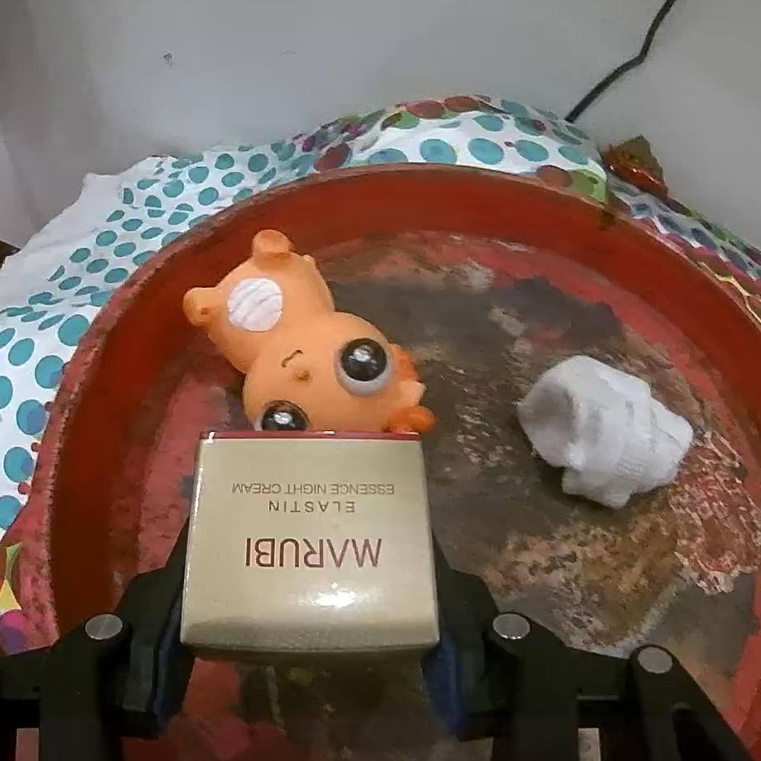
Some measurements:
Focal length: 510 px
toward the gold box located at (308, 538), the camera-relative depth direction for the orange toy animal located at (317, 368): closer
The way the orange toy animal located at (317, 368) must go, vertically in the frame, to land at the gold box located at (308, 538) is down.
